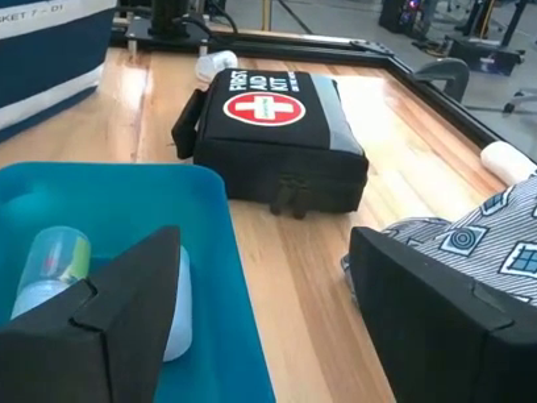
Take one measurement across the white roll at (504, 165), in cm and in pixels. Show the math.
True size ≈ 3.2 cm
Endpoints: (496, 176), (516, 150)
Apparent size = √((516 - 496)² + (176 - 150)²) = 33 px
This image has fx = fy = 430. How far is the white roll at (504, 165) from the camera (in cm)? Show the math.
Distance from the camera = focal length × true size / apparent size = 430 × 3.2 / 33 = 41.7 cm
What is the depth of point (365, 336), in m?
0.25
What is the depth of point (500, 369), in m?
0.06
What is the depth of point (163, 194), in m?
0.26
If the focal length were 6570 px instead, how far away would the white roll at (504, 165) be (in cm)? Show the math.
Distance from the camera = focal length × true size / apparent size = 6570 × 3.2 / 33 = 637.1 cm
